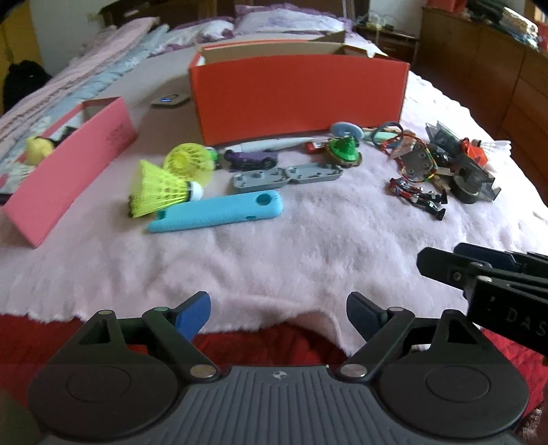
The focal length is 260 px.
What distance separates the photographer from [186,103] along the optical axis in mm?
494

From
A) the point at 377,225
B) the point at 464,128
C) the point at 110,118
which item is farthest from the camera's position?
the point at 464,128

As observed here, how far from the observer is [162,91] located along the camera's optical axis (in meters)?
0.584

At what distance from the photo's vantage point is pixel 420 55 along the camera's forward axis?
4.792 ft

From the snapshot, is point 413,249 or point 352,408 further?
point 413,249

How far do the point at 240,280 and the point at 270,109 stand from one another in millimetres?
239

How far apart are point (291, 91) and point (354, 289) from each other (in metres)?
0.268

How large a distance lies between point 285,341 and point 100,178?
15.16 inches

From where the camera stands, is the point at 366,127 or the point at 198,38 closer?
the point at 366,127

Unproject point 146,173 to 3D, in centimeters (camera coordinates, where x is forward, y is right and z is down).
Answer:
(23.0, -13.6, -6.3)

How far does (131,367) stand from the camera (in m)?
0.055

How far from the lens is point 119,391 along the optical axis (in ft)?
0.145

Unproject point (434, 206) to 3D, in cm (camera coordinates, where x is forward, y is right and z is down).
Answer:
(27.8, 19.4, -3.5)

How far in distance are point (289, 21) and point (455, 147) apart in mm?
1525

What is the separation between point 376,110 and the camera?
1.177ft

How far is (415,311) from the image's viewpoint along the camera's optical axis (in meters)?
0.205

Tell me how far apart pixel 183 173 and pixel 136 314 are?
0.199m

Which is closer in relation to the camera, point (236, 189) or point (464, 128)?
point (236, 189)

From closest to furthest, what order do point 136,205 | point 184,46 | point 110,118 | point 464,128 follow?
point 136,205 → point 110,118 → point 464,128 → point 184,46

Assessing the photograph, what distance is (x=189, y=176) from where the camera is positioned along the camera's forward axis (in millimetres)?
324

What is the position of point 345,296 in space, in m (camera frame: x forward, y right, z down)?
(0.219, 0.058, 0.055)

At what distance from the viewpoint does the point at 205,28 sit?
44.81 inches

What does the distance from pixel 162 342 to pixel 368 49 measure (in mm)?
1331
